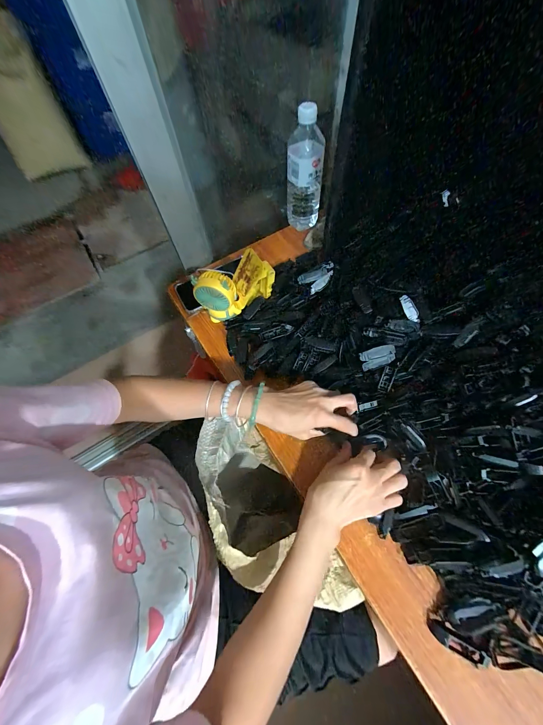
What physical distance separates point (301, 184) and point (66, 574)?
64.2 cm

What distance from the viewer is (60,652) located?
158 mm

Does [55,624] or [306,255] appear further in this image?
[306,255]

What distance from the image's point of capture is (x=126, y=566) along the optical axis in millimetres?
223

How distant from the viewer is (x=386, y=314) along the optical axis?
40.8 cm

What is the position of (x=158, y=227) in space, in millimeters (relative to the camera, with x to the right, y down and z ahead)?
(-647, -770, 1538)

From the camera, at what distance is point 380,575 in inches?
13.03

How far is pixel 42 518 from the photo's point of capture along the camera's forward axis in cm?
18.4

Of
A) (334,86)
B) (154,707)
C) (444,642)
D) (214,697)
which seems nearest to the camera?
(154,707)

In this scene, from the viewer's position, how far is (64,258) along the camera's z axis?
4.911 feet

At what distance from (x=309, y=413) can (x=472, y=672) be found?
316mm

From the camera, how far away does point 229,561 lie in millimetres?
350

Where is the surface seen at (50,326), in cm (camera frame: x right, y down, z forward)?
(-106.7, -17.2, 130.2)

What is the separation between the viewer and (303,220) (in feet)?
2.032

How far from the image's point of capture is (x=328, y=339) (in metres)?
0.425

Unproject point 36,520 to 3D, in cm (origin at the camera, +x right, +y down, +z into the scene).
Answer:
(-16.0, 10.7, 18.3)

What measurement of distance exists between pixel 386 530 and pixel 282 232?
1.954ft

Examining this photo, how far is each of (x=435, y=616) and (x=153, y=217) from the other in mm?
1826

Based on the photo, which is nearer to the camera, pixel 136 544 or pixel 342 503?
pixel 136 544

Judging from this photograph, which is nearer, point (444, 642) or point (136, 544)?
point (136, 544)

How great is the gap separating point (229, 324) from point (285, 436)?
220 millimetres

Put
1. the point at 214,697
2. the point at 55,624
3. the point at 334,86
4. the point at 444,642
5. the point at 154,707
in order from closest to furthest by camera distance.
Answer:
the point at 55,624
the point at 154,707
the point at 214,697
the point at 444,642
the point at 334,86

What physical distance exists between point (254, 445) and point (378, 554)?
0.814 feet
